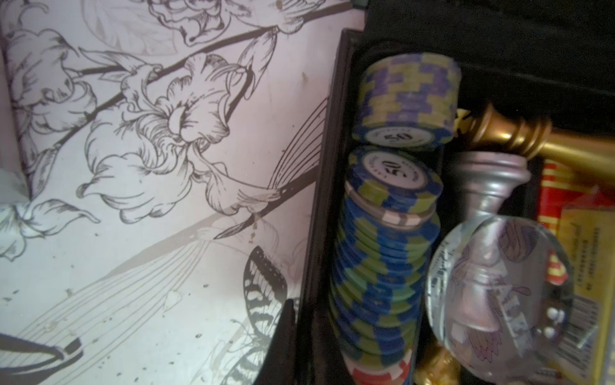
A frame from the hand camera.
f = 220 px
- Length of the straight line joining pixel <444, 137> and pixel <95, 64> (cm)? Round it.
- about 18 cm
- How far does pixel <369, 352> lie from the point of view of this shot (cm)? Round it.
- about 8 cm
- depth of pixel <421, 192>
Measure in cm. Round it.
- about 8 cm
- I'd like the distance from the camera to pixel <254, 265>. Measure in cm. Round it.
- about 12 cm
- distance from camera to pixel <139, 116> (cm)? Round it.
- about 12 cm
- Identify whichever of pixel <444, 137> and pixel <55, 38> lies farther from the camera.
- pixel <55, 38>
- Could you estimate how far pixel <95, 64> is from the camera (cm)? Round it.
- about 12 cm
